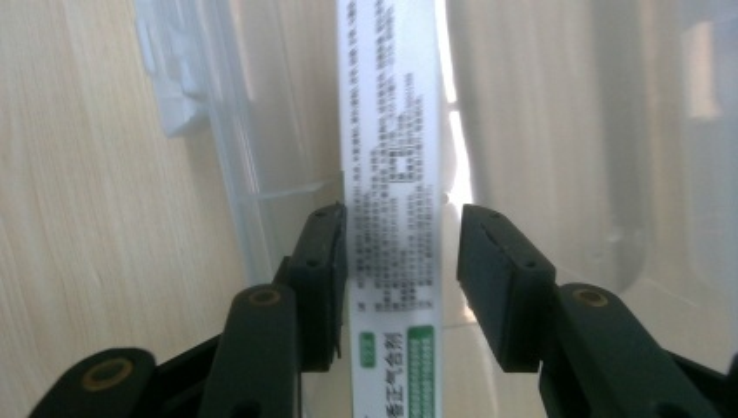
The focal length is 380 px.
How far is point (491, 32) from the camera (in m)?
0.191
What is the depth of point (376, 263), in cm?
8.8
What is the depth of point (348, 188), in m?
0.085
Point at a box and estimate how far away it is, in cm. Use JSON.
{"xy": [390, 175], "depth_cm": 8.4}
